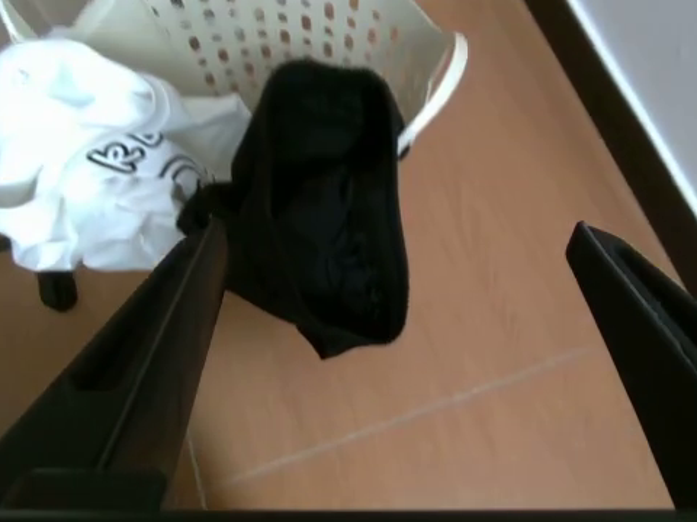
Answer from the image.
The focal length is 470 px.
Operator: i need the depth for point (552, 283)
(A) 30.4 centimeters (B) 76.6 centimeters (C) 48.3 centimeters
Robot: B
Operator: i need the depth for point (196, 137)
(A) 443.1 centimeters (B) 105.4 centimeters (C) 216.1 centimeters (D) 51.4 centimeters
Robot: D
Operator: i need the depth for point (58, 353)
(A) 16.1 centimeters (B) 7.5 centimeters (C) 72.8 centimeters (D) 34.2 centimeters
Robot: C
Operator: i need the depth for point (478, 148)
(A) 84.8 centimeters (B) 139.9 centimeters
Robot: A
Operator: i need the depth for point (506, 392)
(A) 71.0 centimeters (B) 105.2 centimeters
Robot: A
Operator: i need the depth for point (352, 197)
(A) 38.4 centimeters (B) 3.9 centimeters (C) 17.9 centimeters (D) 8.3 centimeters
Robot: A
